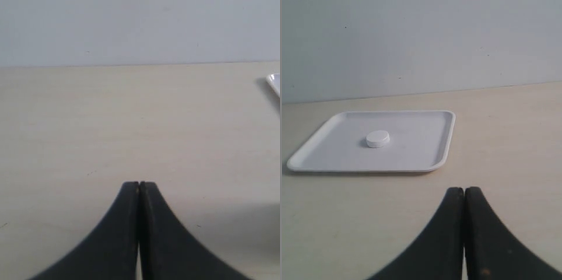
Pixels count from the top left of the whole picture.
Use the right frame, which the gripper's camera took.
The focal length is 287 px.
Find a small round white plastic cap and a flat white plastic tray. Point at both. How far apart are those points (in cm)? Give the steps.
Small round white plastic cap: at (377, 138), depth ~ 50.9 cm
Flat white plastic tray: at (421, 140), depth ~ 51.4 cm
Gap across the image ~ 7.6 cm
Depth gap = 51.4 - 50.9 = 0.5 cm
Distance = sqrt(gap across the image**2 + depth gap**2) = sqrt(7.6**2 + 0.5**2) = 7.6 cm
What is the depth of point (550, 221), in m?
0.345
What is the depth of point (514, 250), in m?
0.073
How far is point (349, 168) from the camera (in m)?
0.455
